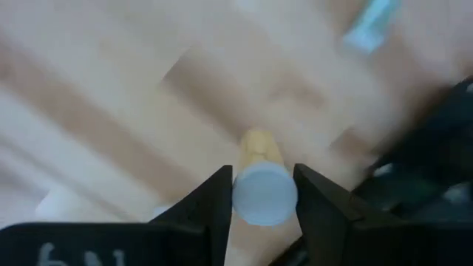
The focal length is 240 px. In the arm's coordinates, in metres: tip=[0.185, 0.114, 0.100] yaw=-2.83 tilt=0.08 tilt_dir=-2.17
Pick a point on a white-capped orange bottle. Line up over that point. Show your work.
White-capped orange bottle: at (260, 177)
Where the gripper would land: (263, 174)
Gap right in the image ≈ -0.005 m
Gap up in the image ≈ 0.009 m
Image right, in the arm's axes = (cos(yaw), sin(yaw)) = (cos(-2.83), sin(-2.83)) = (-0.952, -0.307)
Image up, in the arm's axes = (-sin(yaw), cos(yaw)) = (0.307, -0.952)
Move = gap right · image right + gap up · image up = -0.005 · (-0.952, -0.307) + 0.009 · (0.307, -0.952) = (0.008, -0.007) m
Goal = tip + move = (0.185, 0.114) + (0.008, -0.007) = (0.193, 0.107) m
Length of the move = √(0.008² + (-0.007)²) = 0.011 m
Lined up already (within 0.02 m)? 0.011 < 0.02, so yes
